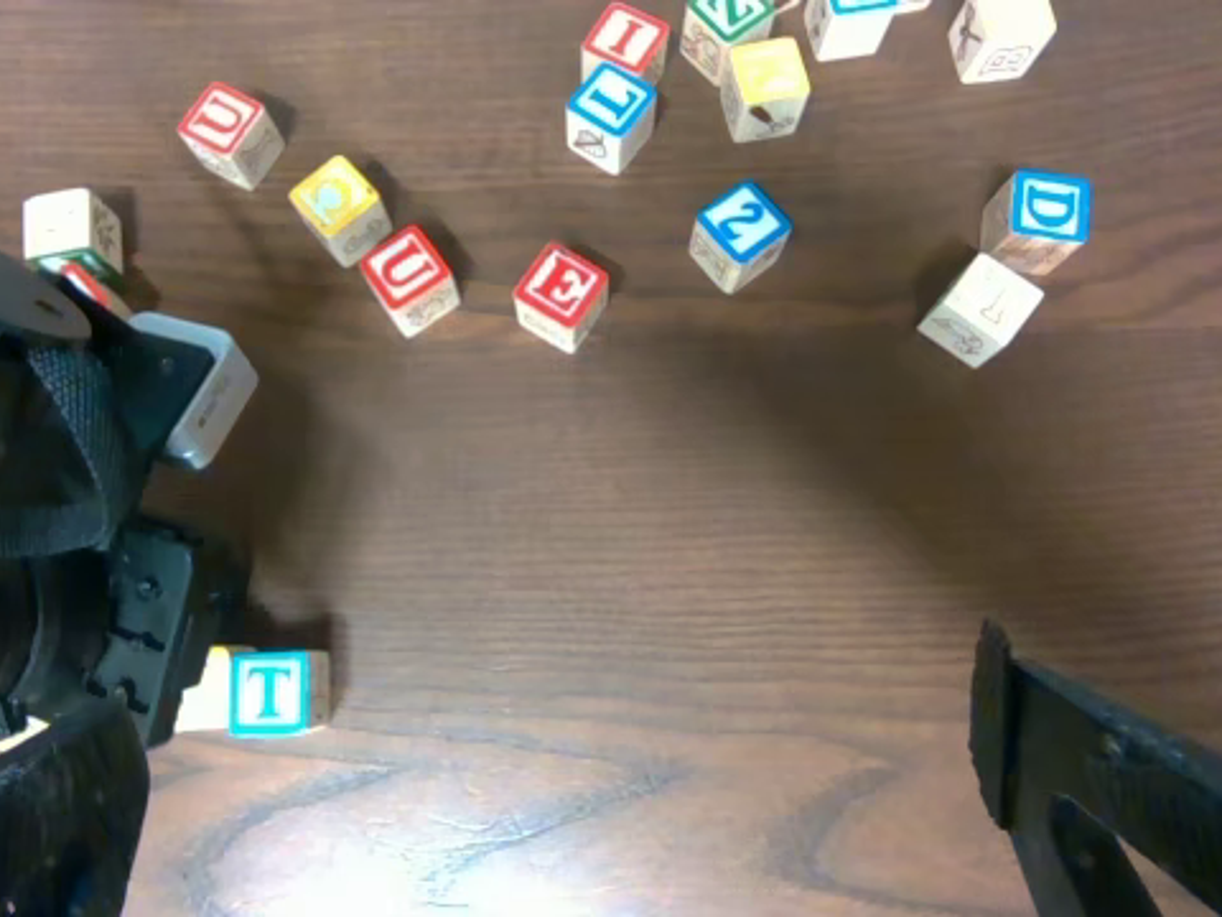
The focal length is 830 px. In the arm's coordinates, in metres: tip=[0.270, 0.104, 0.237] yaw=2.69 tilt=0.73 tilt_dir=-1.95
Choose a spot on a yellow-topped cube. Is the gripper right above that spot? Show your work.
Yellow-topped cube: pixel (762, 92)
Spot straight below the gripper: (580, 722)
Error right in the picture ≈ 0.081 m
Error up in the picture ≈ 0.265 m
Picture right, in the arm's axes = (cos(yaw), sin(yaw)) = (cos(2.69), sin(2.69)) = (-0.900, 0.436)
Picture up, in the arm's axes = (-sin(yaw), cos(yaw)) = (-0.436, -0.900)
Move = error right × picture right + error up × picture up = 0.081 × (-0.900, 0.436) + 0.265 × (-0.436, -0.900) = (-0.188, -0.203) m
New position = tip + move = (0.270, 0.104) + (-0.188, -0.203) = (0.082, -0.099) m
Length of the move = √((-0.188)² + (-0.203)²) = 0.277 m
Lined up (within 0.02 m)? 0.277 ≥ 0.02, so no
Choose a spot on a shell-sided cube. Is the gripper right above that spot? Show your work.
Shell-sided cube: pixel (337, 199)
Spot straight below the gripper: (580, 722)
Error right in the picture ≈ -0.103 m
Error up in the picture ≈ 0.215 m
Picture right, in the arm's axes = (cos(yaw), sin(yaw)) = (cos(2.69), sin(2.69)) = (-0.900, 0.436)
Picture up, in the arm's axes = (-sin(yaw), cos(yaw)) = (-0.436, -0.900)
Move = error right × picture right + error up × picture up = -0.103 × (-0.900, 0.436) + 0.215 × (-0.436, -0.900) = (-0.001, -0.238) m
New position = tip + move = (0.270, 0.104) + (-0.001, -0.238) = (0.269, -0.134) m
Length of the move = √((-0.001)² + (-0.238)²) = 0.238 m
Lined up (within 0.02 m)? 0.238 ≥ 0.02, so no
